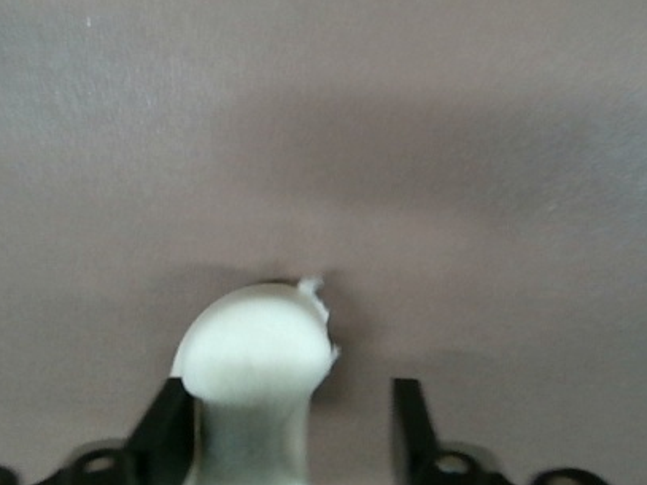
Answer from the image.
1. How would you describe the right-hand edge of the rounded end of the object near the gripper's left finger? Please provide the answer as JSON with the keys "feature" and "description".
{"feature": "right-hand edge of the rounded end", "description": "rough and jagged, with small protruding bits"}
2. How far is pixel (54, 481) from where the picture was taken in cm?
12.2 cm
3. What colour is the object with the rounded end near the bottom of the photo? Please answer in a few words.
White or off-white.
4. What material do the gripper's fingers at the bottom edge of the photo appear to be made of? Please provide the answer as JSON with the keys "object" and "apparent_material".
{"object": "gripper fingers", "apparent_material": "plastic or metal"}
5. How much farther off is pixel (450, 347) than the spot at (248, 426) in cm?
2.8 cm
